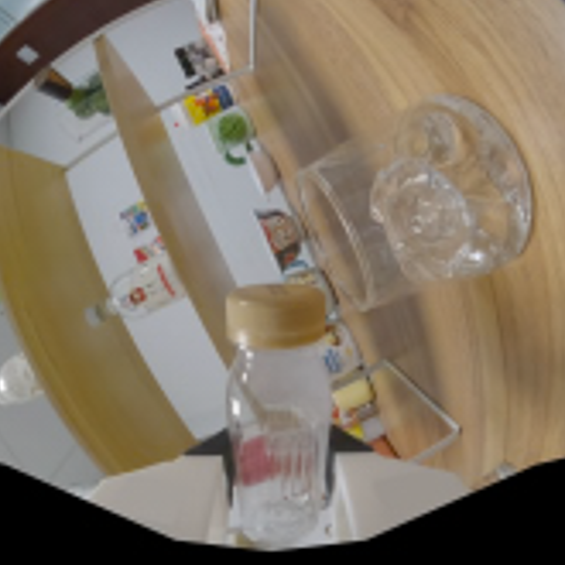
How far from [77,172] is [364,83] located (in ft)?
8.09

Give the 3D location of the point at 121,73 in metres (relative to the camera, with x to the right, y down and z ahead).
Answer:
(-0.140, -0.187, 0.186)

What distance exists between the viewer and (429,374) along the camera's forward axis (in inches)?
10.84

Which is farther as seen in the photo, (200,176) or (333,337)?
(200,176)

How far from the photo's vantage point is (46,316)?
22.1 cm

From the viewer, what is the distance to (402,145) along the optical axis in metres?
0.09

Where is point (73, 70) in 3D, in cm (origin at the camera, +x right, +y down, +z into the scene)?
(-190.9, -199.1, 165.7)

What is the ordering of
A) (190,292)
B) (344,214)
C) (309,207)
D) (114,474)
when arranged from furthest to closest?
(114,474)
(190,292)
(309,207)
(344,214)

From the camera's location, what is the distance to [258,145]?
2.115 feet

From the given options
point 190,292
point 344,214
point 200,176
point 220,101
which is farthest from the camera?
point 200,176

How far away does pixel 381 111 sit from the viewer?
157 mm

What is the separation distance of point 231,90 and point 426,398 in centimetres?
71.0

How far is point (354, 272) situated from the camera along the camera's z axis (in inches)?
5.54

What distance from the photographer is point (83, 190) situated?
1.85 metres

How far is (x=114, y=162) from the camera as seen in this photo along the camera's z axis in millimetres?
1848

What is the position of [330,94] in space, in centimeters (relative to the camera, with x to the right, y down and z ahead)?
(4.0, -15.2, 20.5)

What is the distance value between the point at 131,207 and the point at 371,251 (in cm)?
218.8

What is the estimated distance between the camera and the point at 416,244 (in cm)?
9.2

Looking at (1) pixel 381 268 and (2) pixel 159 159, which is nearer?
(1) pixel 381 268

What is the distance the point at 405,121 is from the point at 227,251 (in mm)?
1973

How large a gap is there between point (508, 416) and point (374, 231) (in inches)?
6.78

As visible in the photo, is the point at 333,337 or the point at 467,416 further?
the point at 333,337
